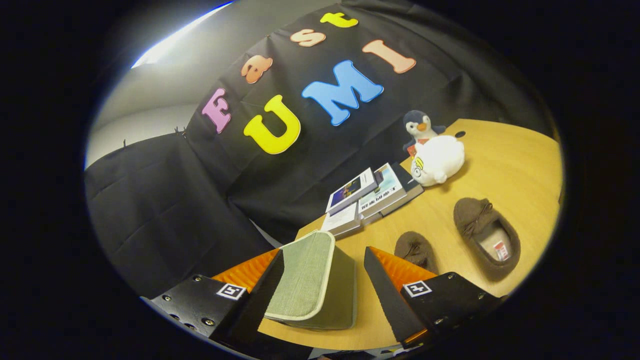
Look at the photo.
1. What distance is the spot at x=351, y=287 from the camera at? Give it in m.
about 0.330m
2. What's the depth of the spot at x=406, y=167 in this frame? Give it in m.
about 0.669m
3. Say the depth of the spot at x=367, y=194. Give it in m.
about 0.584m
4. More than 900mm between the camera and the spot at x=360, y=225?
nope
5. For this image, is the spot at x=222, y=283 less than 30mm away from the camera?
nope
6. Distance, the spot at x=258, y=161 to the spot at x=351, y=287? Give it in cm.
about 89.4cm
